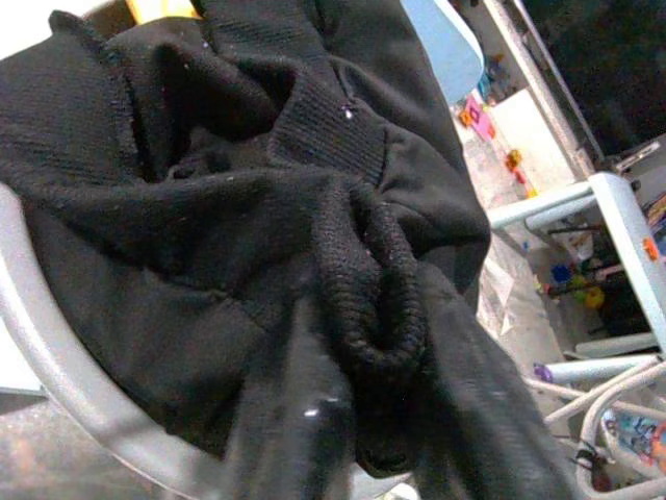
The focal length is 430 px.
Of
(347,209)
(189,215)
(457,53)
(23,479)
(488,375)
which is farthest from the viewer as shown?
(23,479)

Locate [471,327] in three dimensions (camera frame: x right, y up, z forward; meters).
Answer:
(0.021, -0.012, 0.068)

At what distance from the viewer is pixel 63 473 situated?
610 mm

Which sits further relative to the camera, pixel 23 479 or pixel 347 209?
pixel 23 479

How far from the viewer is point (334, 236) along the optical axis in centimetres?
7.2

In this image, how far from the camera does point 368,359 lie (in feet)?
0.199

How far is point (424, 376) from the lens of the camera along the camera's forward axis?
63 millimetres

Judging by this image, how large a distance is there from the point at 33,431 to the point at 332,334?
29.05 inches

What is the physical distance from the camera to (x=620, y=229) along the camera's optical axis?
3.894 feet

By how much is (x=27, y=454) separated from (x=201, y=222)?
0.697 meters

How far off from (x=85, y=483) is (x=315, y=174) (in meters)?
0.740

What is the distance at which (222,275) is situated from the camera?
0.372 ft

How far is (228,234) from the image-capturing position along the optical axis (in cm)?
10.4

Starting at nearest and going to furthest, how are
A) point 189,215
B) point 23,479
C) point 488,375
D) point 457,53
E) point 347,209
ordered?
1. point 488,375
2. point 347,209
3. point 189,215
4. point 457,53
5. point 23,479

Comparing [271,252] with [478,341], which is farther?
[271,252]

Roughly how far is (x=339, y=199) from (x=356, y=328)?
0.096 feet

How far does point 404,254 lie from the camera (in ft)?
0.243

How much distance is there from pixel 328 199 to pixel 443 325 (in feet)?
0.108

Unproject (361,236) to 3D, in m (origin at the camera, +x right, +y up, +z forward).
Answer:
(0.004, 0.003, 0.079)

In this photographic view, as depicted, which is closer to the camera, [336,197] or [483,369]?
[483,369]

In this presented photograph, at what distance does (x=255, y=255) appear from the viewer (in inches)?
4.04

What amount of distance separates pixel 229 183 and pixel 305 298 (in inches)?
1.62

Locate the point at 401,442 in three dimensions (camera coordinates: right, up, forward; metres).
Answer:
(0.011, -0.032, 0.070)
